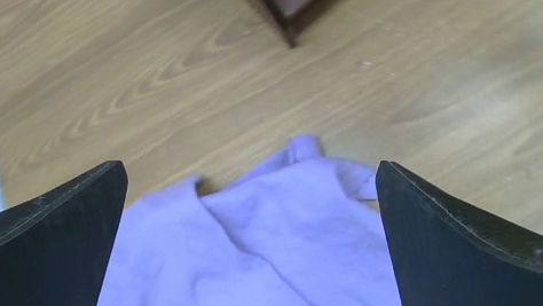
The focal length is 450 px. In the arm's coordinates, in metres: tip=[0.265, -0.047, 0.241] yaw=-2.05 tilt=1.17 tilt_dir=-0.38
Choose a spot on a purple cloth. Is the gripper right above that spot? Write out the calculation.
Purple cloth: at (254, 281)
Spot straight below the gripper: (319, 211)
Offset right in the picture ~ -0.055 m
Offset up in the picture ~ -0.050 m
Picture right, in the arm's axes = (cos(yaw), sin(yaw)) = (cos(-2.05), sin(-2.05)) = (-0.461, -0.887)
Picture up, in the arm's axes = (-sin(yaw), cos(yaw)) = (0.887, -0.461)
Move = offset right * picture right + offset up * picture up = -0.055 * (-0.461, -0.887) + (-0.050) * (0.887, -0.461) = (-0.019, 0.072) m
Goal = tip + move = (0.265, -0.047) + (-0.019, 0.072) = (0.246, 0.025) m
Distance to move = sqrt((-0.019)**2 + 0.072**2) = 0.074 m
Lined up (within 0.02 m)? 0.074 >= 0.02, so no
